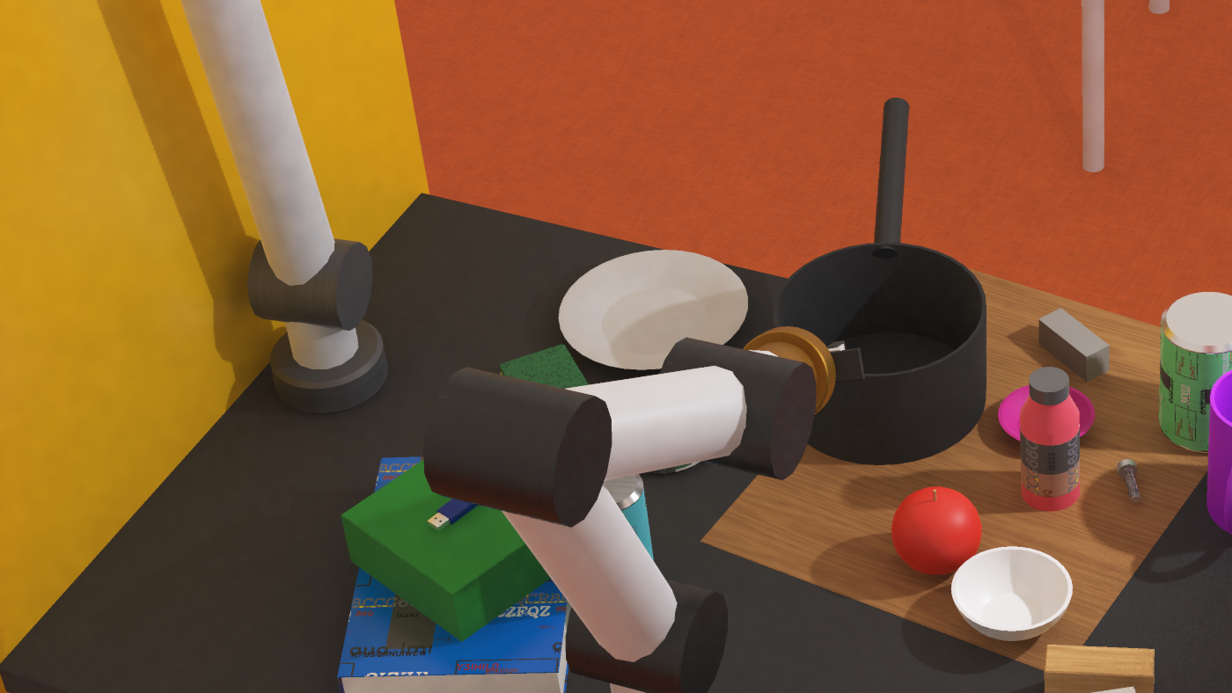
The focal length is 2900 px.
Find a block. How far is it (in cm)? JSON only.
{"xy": [1097, 668], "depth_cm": 206.2}
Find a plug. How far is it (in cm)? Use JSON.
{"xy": [450, 514], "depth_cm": 218.0}
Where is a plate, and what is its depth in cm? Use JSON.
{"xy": [651, 307], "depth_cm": 249.0}
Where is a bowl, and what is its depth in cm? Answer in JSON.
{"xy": [1012, 592], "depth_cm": 217.8}
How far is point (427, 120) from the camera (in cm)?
401.7
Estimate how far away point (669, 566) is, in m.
2.246
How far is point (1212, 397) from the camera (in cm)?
217.0
